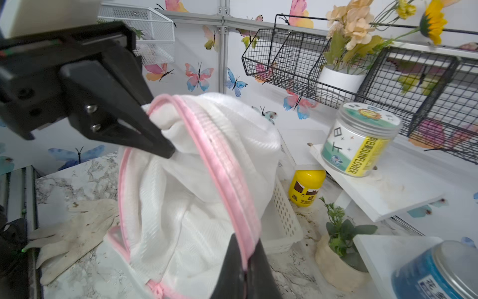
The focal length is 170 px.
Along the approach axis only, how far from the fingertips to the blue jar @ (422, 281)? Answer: approximately 4.3 cm
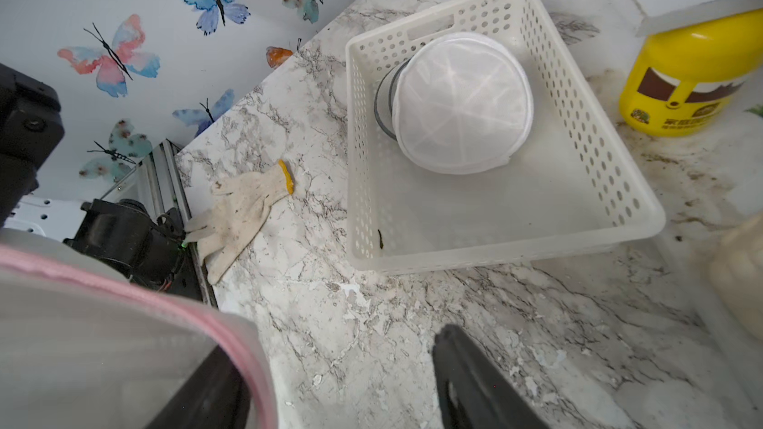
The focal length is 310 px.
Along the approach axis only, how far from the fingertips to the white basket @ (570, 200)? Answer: approximately 21.6 cm
